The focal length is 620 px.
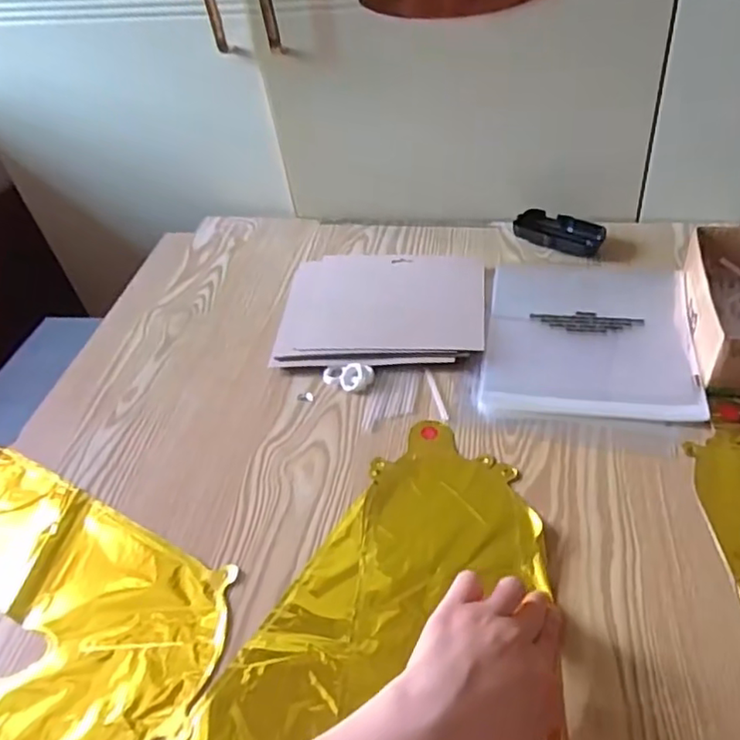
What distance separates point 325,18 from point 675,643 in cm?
70.8

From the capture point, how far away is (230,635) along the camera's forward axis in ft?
1.508

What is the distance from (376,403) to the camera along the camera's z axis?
0.607 meters

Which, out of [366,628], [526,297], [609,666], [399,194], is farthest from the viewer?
[399,194]

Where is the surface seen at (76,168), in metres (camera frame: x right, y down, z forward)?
(-0.523, -0.362, 1.133)

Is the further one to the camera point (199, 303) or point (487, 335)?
point (199, 303)

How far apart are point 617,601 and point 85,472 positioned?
0.473m

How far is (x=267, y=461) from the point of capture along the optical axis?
0.571m

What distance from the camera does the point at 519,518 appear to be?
1.601ft

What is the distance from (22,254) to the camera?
109.8 cm

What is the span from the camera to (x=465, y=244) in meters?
0.787

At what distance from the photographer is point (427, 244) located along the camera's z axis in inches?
31.50

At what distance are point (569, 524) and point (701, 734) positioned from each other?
0.157 m

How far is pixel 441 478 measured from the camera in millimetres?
532

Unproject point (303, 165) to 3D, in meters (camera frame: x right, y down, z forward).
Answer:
(-0.087, -0.270, 0.816)

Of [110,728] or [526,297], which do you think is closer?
[110,728]

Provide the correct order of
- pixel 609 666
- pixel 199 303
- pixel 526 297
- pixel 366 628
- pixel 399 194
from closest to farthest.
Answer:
pixel 609 666 < pixel 366 628 < pixel 526 297 < pixel 199 303 < pixel 399 194

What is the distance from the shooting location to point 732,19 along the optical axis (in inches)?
29.89

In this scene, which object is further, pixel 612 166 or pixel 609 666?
pixel 612 166

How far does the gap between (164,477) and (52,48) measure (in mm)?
859

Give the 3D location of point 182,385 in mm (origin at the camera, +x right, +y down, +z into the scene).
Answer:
(-196, 16, 666)

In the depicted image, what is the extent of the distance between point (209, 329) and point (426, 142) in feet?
1.221

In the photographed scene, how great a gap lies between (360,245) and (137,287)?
0.948 ft
